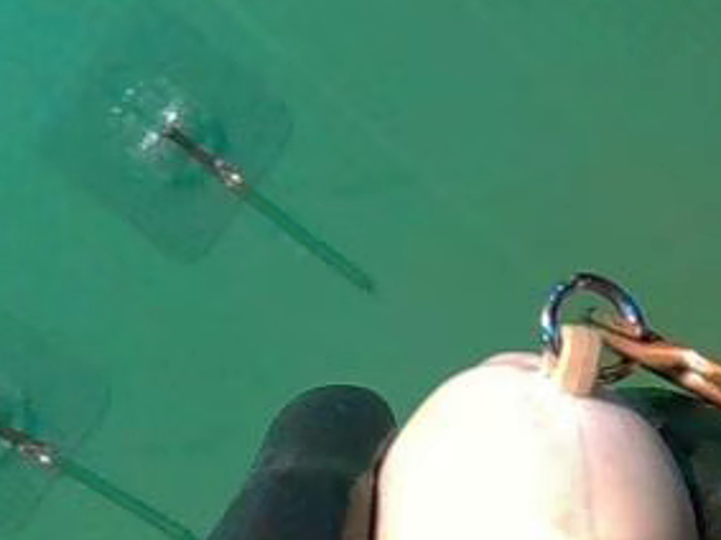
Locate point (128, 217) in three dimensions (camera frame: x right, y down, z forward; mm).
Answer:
(-65, -14, 296)

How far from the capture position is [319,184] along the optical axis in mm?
315

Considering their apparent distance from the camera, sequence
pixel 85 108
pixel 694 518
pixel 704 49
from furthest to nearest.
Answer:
pixel 704 49 → pixel 85 108 → pixel 694 518

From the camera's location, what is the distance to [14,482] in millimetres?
292

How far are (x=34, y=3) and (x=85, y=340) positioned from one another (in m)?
0.09

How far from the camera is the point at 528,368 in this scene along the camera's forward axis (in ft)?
0.26

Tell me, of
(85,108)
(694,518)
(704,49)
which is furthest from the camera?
(704,49)

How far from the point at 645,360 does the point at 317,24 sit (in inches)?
9.62

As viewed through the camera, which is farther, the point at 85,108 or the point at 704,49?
the point at 704,49

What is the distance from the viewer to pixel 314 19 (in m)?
0.31

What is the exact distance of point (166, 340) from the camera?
11.92 inches

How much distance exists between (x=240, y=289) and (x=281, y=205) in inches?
1.09

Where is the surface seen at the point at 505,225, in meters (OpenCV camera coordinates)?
(0.048, -0.014, 0.337)

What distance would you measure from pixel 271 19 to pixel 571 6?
0.333 ft

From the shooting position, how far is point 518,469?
6.8cm

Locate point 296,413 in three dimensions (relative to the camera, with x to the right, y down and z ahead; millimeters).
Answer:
(-5, 12, 85)

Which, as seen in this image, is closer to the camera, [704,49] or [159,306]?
[159,306]

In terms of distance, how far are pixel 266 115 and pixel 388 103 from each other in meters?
0.04

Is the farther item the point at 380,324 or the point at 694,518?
the point at 380,324

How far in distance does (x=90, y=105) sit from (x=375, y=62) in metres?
0.09

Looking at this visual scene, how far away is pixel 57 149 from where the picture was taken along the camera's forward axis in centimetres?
28.9

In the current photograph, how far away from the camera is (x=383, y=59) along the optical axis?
0.32 metres

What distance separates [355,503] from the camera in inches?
2.83
